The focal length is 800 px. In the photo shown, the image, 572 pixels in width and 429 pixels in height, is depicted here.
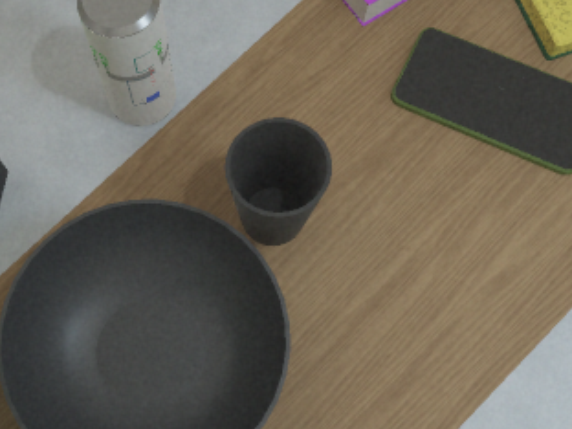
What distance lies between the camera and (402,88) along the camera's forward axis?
2.061 feet

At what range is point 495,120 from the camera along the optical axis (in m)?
0.62

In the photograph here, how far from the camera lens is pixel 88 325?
55.7 cm

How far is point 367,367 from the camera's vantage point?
564 millimetres

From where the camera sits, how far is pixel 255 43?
645mm

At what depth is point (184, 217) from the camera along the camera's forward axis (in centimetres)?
54.3

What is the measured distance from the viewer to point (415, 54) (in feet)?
2.10

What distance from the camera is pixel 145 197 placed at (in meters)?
0.60

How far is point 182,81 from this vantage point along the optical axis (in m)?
0.63
